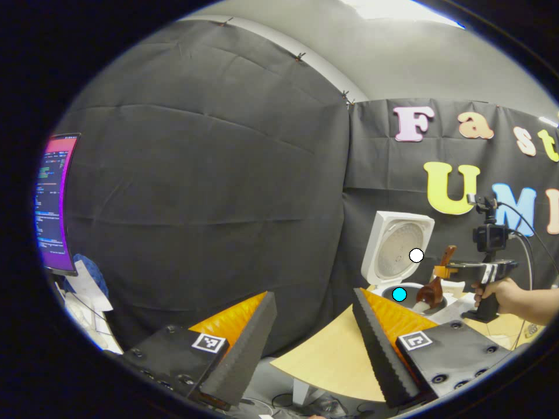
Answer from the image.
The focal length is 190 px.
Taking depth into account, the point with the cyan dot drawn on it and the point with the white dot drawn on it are 176 mm apart.
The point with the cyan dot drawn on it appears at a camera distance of 495 mm.
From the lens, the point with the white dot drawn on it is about 520 mm away.
